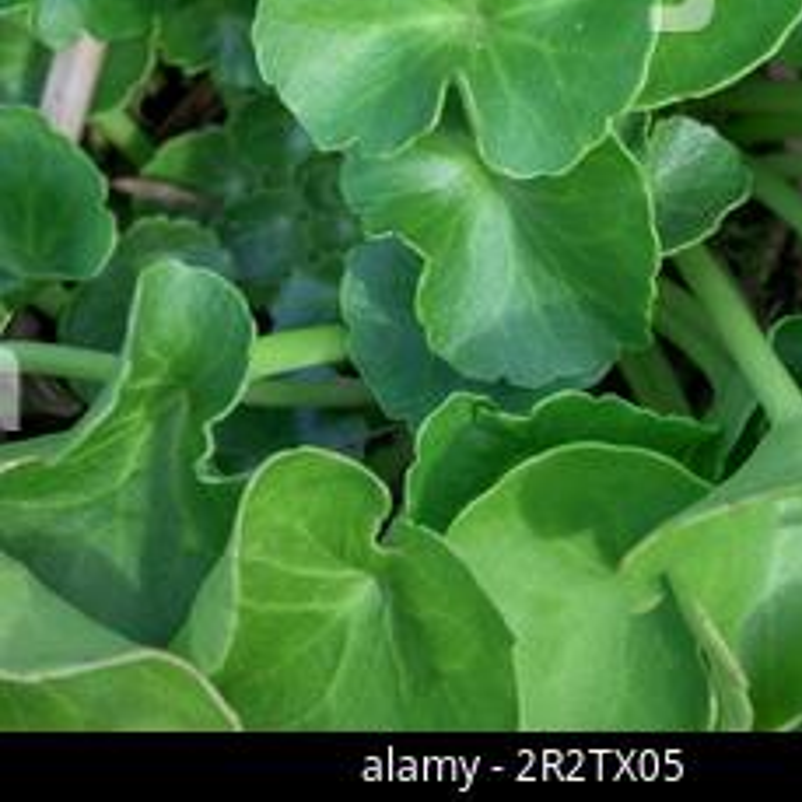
### Let me know the depth of the small green leaf at (344,614). I need it in m.
1.21 m

### How far is point (597,488) from me, looking through this camera (m)?
1.20 m

### Given point (674,43) and point (148,180), return the one farther from the camera.
point (148,180)

### How far apart are the leaf stem at (744,337) and point (148,180) in real space, point to point (m)?
0.30 m

### Could you estimate how far the leaf stem at (744,337) is from the camera (m)?
1.28 m

### Give the depth of point (33,229) relative to the camera. I need it in m.
1.33 m

